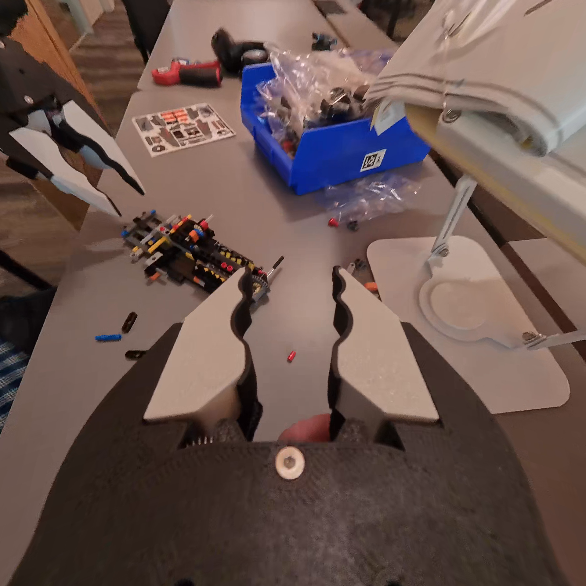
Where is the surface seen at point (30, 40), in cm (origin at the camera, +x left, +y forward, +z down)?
(47.7, 44.7, -45.9)

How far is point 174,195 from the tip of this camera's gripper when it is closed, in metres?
0.325

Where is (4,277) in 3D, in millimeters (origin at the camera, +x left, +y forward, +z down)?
(1368, 1167, -75)

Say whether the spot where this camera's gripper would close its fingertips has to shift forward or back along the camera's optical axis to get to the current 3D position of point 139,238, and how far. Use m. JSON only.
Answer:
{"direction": "forward", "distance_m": 0.176}

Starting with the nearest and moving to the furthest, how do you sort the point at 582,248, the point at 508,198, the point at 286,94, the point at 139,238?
the point at 582,248 < the point at 508,198 < the point at 139,238 < the point at 286,94

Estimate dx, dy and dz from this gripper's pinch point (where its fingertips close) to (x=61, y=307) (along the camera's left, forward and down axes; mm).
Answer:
(262, 125, 32)

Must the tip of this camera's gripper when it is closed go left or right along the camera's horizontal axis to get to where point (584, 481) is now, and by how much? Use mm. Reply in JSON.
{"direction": "right", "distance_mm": 254}

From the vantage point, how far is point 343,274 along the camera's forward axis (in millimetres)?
123

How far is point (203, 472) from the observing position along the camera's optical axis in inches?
1.88

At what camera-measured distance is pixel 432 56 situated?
19.5 cm

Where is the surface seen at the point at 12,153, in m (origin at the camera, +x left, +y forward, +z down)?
(0.254, 0.223, -0.127)

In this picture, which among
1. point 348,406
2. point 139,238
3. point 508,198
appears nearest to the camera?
point 348,406

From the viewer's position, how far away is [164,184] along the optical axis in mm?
395

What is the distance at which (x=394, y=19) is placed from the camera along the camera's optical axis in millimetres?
3029

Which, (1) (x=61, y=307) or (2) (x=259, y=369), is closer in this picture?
(2) (x=259, y=369)

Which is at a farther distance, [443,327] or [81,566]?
[443,327]

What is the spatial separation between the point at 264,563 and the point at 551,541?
30.1 cm

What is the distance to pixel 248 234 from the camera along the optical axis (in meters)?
0.348

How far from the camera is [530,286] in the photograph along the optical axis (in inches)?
12.59

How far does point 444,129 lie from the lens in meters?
0.180

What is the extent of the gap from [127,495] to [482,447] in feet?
0.243

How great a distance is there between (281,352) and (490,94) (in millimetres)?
252

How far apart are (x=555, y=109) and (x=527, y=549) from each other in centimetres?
19.0

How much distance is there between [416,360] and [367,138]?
0.372m

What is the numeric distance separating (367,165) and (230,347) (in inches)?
16.55

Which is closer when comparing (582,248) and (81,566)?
(81,566)

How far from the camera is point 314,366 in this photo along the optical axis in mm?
257
